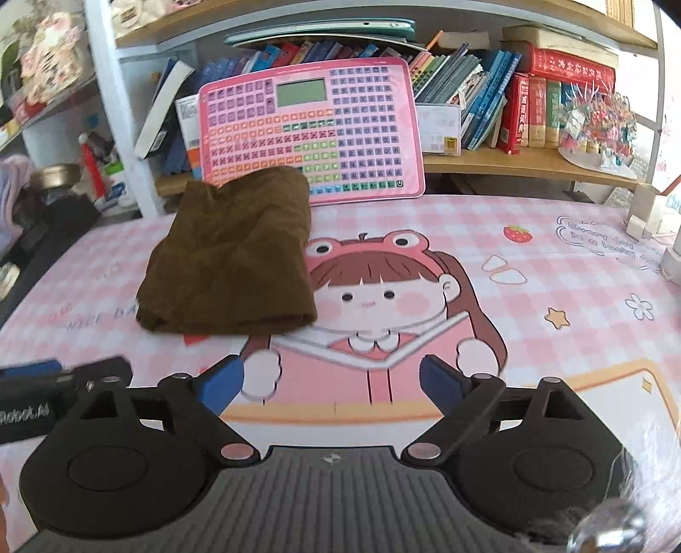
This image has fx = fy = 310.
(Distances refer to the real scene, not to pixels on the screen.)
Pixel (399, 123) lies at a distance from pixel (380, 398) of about 35.5 cm.
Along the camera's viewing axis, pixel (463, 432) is 5.9 cm out.
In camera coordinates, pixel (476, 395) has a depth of 7.6 cm.
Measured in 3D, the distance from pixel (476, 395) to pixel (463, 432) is 2.0 cm.
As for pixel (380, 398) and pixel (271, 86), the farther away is pixel (271, 86).
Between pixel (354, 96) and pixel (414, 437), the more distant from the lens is pixel (354, 96).
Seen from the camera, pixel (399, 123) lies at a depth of 38.8 cm.
